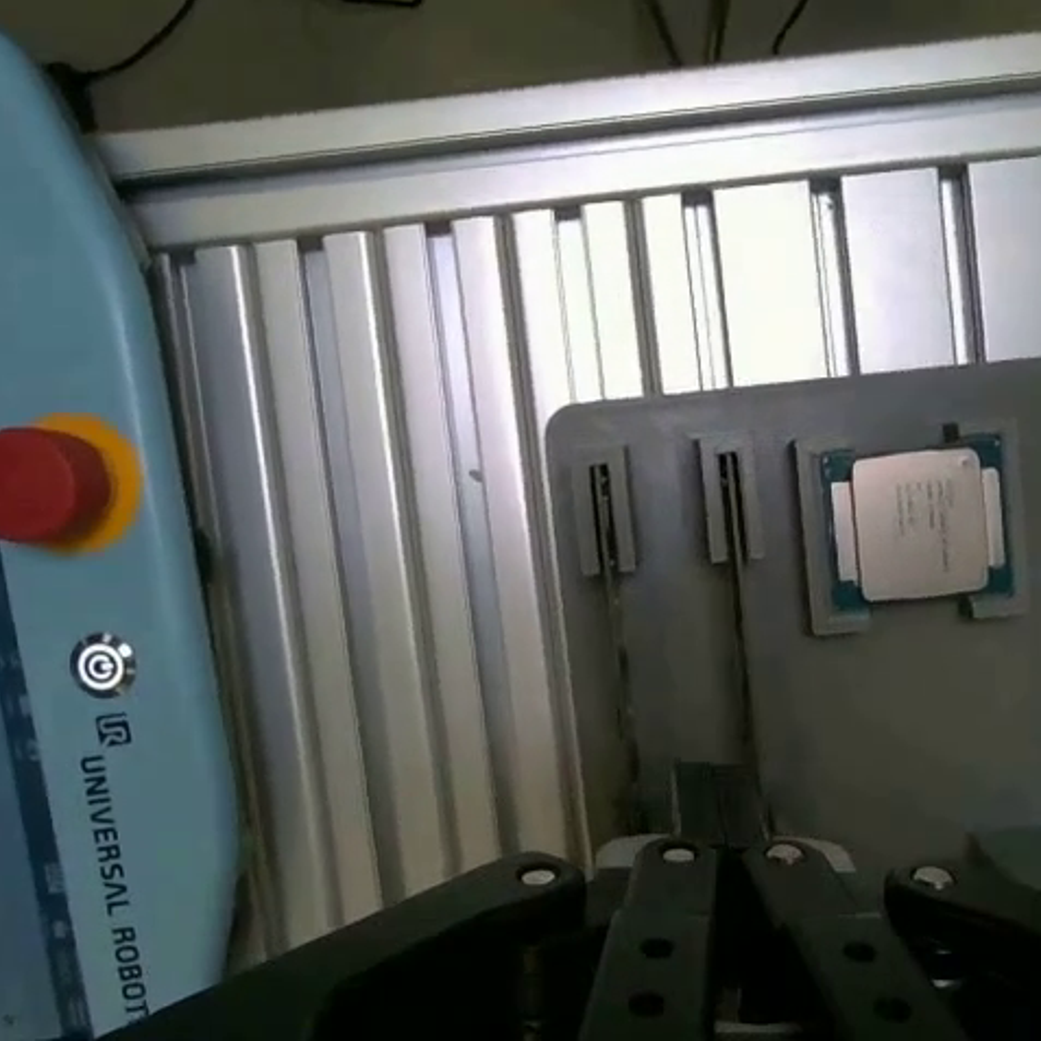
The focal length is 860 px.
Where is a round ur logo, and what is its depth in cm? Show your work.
Location: (101, 664)
Edge pixels: (103, 633), (103, 695)
Apparent span = 695 - 633 = 62 px
True span ≈ 1.7 cm
Distance from the camera = focal length × true span / apparent span = 860 × 1.7 / 62 = 23.6 cm
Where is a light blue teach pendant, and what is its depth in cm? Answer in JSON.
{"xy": [57, 321], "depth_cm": 22.3}
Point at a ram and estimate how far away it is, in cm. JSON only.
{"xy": [738, 649], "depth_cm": 26.1}
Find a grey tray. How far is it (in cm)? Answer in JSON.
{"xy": [930, 736], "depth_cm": 26.4}
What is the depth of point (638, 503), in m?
0.26
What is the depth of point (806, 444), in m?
0.25
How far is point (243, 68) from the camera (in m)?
1.11
